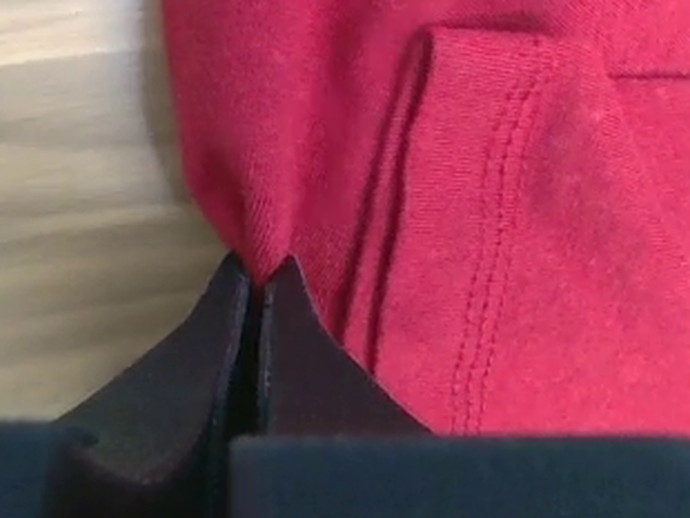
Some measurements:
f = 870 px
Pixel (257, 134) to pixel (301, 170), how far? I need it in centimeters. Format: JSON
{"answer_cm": 1.3}
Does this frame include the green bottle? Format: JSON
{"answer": false}
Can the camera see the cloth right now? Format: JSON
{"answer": true}
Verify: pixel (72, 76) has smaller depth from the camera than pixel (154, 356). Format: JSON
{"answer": false}
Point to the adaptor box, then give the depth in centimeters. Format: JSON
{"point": null, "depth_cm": null}
